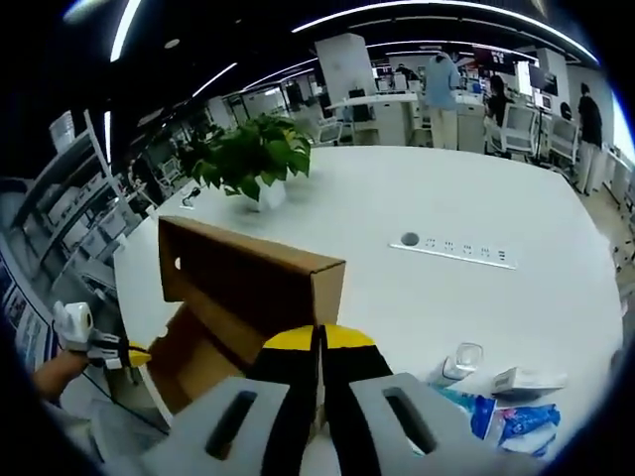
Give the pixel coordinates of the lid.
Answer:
(248, 264)

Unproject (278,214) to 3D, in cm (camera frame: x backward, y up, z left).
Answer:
(-62.6, 5.9, 12.2)

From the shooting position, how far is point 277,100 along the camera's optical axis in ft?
16.809

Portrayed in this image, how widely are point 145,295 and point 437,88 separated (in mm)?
2859

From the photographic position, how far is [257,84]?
472.3 centimetres

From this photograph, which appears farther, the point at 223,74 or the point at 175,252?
the point at 223,74

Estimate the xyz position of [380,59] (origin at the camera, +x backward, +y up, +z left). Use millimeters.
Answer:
(-4113, 4892, -1724)

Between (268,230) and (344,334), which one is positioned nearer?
(344,334)

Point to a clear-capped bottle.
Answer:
(457,359)

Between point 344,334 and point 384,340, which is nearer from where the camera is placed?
point 344,334

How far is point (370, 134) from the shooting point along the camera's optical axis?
11.951ft

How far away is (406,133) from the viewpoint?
258.9 centimetres

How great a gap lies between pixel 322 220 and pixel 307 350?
0.469 metres

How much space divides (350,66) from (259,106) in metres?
2.841

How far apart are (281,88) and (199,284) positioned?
636.5 cm

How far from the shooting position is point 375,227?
1.536 ft

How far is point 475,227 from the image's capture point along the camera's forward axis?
0.376 meters

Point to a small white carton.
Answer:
[516,379]

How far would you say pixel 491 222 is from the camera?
369 millimetres

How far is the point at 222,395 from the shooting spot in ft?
0.157
